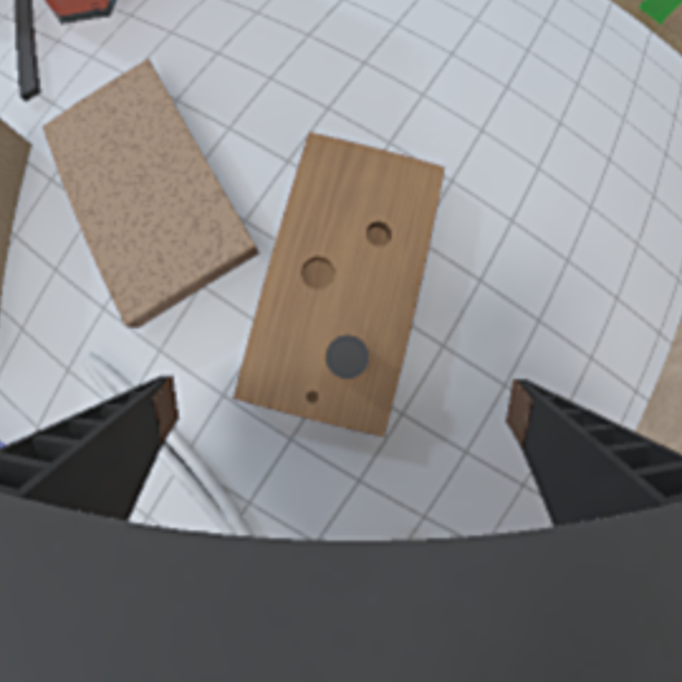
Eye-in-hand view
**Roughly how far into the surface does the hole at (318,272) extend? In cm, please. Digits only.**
0.8

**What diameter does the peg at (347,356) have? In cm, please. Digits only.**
1.6

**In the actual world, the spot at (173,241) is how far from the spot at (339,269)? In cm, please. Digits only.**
6.7

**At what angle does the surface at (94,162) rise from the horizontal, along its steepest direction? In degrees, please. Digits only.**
0

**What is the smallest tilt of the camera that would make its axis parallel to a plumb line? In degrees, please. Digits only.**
4

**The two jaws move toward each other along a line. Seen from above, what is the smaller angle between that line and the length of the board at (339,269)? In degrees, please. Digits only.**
76

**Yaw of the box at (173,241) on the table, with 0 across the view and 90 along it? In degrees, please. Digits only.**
58

